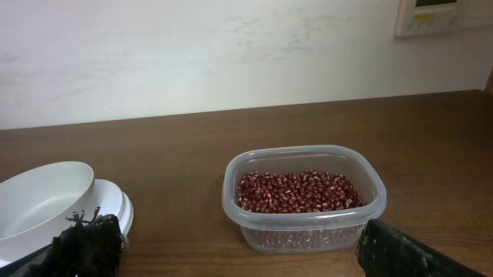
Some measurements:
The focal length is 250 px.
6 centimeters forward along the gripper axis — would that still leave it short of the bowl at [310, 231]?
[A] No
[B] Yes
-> B
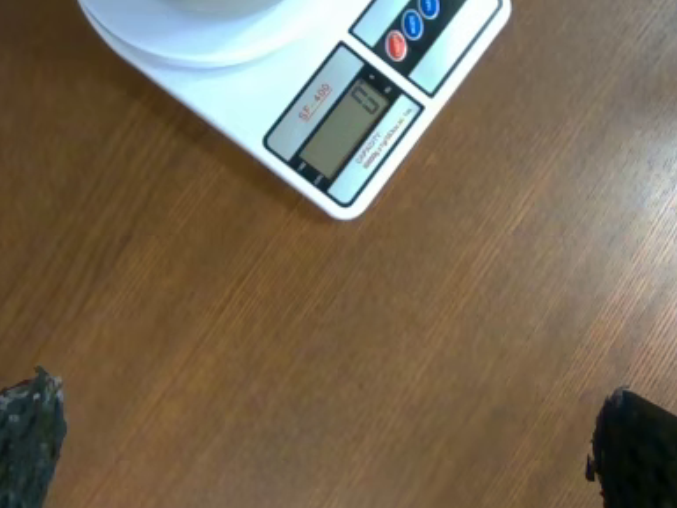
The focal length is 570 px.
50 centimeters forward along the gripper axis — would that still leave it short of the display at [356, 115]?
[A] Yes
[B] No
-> B
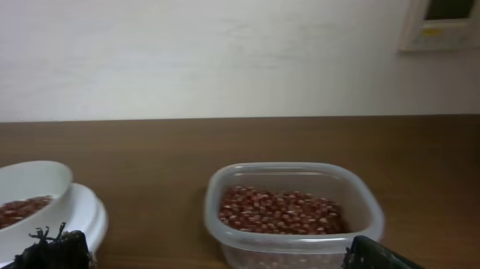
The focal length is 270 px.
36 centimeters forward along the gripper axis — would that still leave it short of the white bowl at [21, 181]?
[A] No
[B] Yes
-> A
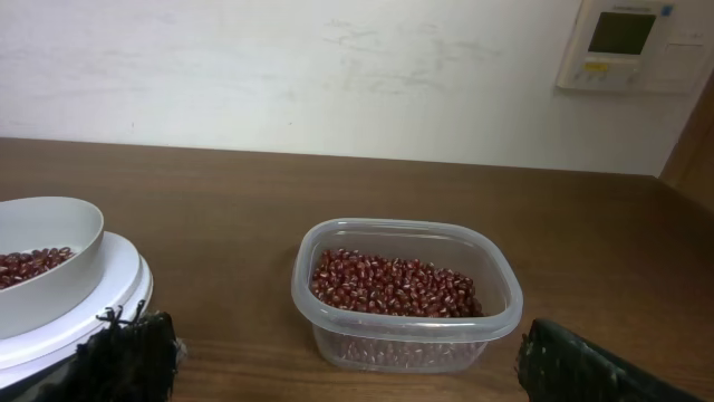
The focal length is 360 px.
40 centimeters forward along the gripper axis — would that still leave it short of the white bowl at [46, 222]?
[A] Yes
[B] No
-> B
